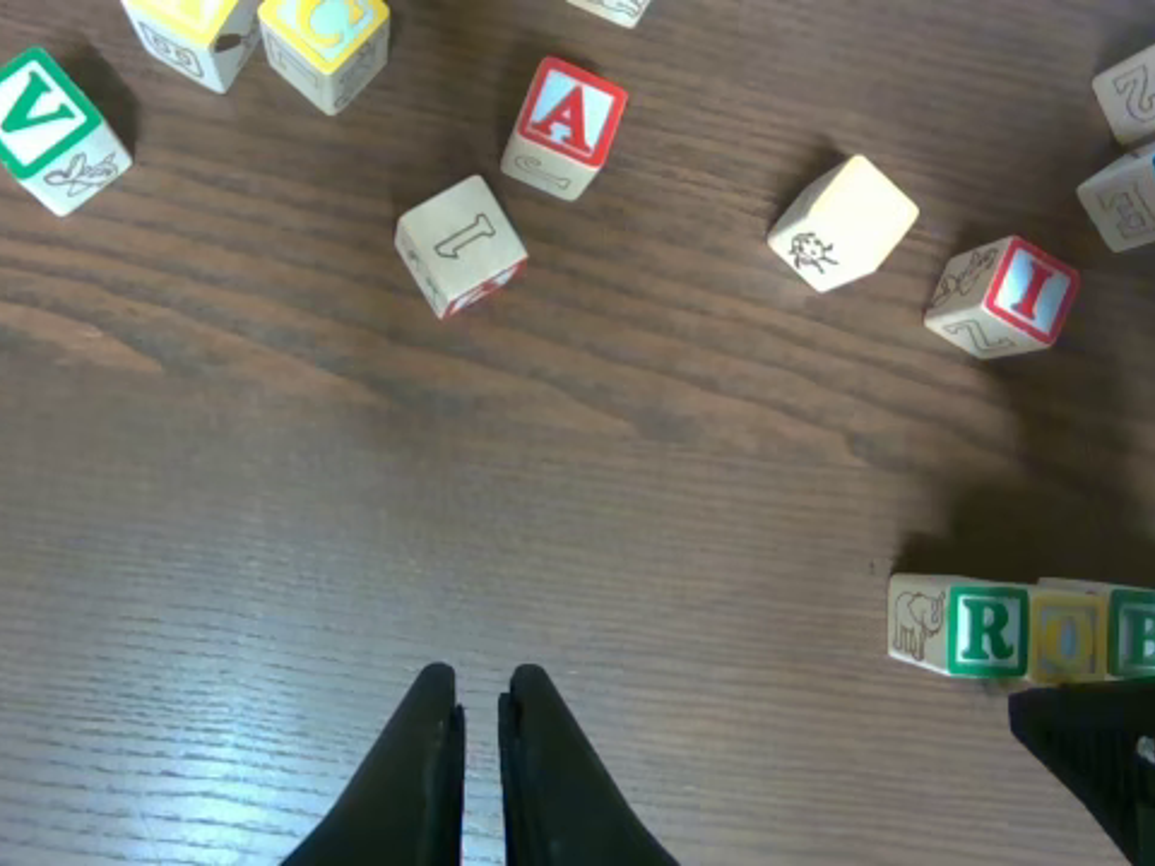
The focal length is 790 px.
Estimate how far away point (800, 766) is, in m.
0.28
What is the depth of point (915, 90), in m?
0.30
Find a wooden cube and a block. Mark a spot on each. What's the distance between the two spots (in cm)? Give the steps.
Wooden cube: at (350, 44), depth: about 23.6 cm
Block: at (27, 111), depth: about 22.1 cm
Offset in the image plane: about 9.4 cm
Depth offset = 23.6 - 22.1 = 1.5 cm
Distance = sqrt(offset in the image plane^2 + depth offset^2) = sqrt(9.4^2 + 1.5^2) = 9.5 cm
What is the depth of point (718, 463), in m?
0.28
